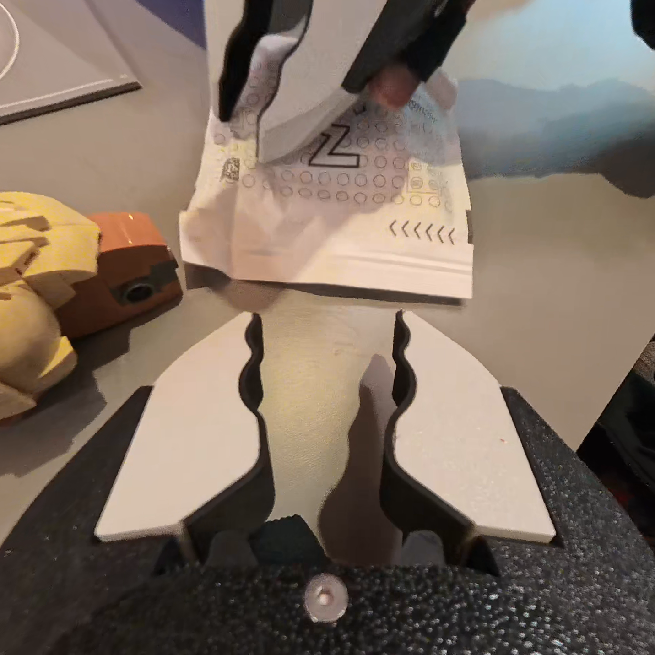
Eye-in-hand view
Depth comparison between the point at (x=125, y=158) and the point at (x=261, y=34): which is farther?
The point at (x=125, y=158)
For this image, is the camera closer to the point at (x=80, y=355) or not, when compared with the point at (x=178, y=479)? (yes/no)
No
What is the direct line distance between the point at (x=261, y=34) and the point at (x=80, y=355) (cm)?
14.9 centimeters
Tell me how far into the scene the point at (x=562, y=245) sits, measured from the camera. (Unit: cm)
21.0 centimeters
